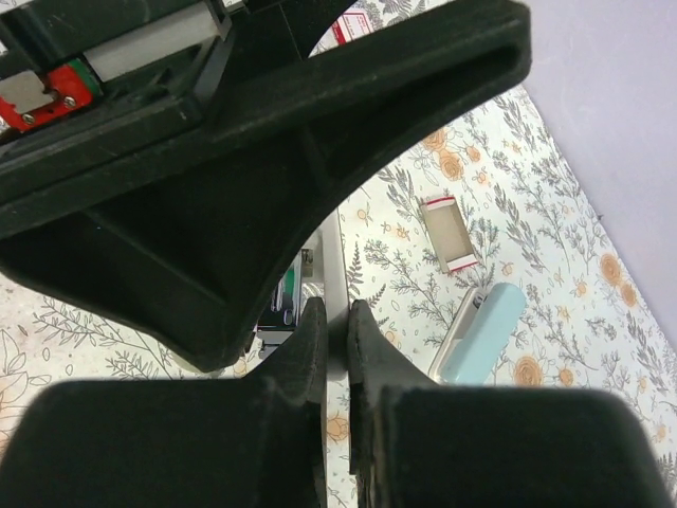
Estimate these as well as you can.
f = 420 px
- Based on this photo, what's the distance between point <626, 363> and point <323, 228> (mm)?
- Best guess: 466 mm.
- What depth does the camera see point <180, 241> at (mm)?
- Somewhere near 95 mm.
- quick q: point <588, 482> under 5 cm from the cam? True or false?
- True
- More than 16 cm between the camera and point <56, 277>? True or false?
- False
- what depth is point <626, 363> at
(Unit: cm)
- 47.5 cm from the camera.
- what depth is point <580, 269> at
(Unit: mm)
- Roughly 475 mm from the viewpoint.
